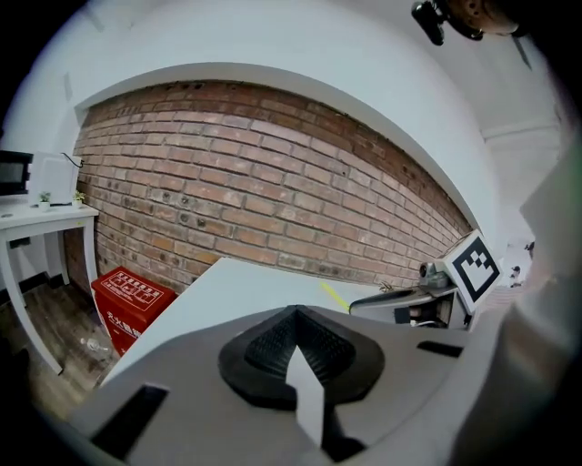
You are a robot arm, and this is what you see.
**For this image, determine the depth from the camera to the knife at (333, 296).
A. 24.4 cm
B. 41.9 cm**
B.

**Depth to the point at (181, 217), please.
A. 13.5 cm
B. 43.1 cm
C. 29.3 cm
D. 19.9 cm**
B.

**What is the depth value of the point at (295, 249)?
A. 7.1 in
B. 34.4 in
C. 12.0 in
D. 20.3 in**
D.

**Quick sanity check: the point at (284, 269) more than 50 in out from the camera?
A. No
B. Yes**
A.

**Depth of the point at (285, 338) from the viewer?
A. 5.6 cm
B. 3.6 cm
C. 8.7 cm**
C.

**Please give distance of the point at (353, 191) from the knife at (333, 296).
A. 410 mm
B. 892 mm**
A.

